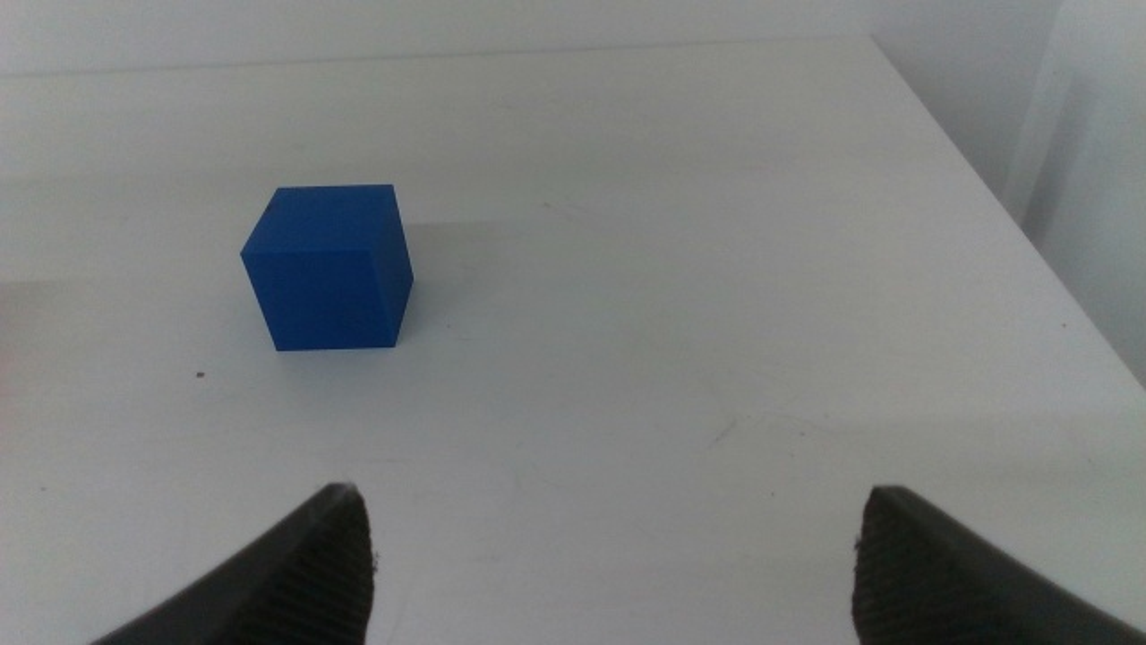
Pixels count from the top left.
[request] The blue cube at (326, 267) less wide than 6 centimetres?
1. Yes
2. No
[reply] 2
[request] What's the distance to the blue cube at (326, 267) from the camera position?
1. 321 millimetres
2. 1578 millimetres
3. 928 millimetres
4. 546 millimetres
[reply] 1
